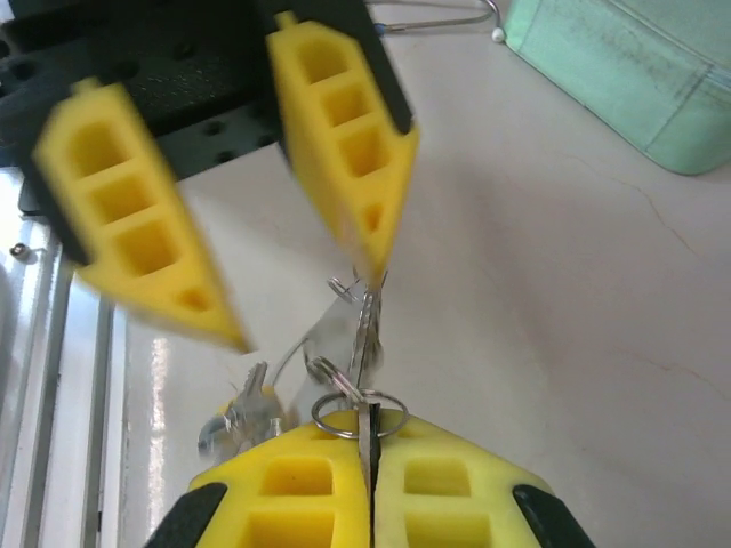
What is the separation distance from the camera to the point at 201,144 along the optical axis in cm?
14.4

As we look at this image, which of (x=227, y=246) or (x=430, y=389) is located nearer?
(x=430, y=389)

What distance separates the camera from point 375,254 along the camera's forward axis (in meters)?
0.105

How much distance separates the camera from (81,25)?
0.103 metres

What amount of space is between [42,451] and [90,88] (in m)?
0.247

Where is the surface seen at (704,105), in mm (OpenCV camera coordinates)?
(260, -129, 339)

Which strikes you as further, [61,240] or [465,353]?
[465,353]

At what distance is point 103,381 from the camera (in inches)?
10.86

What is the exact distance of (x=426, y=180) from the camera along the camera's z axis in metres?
0.367

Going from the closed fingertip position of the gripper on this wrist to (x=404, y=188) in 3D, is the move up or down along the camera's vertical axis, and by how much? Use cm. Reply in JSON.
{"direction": "up", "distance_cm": 5.4}

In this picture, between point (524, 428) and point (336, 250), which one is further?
point (336, 250)

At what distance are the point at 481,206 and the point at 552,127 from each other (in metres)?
0.121

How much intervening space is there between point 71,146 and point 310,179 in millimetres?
60

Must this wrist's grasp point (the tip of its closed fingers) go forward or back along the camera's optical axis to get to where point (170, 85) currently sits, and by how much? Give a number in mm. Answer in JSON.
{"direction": "forward", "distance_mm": 29}

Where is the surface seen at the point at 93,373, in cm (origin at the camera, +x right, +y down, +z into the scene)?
(-16.9, 6.2, 27.8)

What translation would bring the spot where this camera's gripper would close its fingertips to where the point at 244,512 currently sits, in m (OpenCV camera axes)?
(-0.017, -0.003, -0.036)

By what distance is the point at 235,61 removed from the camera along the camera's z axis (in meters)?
0.128

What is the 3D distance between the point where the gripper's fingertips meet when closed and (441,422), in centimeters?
19.5

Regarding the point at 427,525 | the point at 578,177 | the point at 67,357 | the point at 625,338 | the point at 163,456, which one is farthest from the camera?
the point at 578,177

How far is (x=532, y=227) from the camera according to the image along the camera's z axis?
1.147 feet

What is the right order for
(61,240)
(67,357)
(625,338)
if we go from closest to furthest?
(61,240)
(67,357)
(625,338)

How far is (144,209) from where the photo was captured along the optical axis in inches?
3.75

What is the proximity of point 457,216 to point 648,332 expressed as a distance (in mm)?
158

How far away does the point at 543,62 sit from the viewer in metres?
0.428

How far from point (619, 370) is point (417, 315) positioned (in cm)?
13.9

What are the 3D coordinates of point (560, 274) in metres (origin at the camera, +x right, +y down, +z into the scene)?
(0.145, 0.000, 0.330)

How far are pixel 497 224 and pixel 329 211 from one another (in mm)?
253
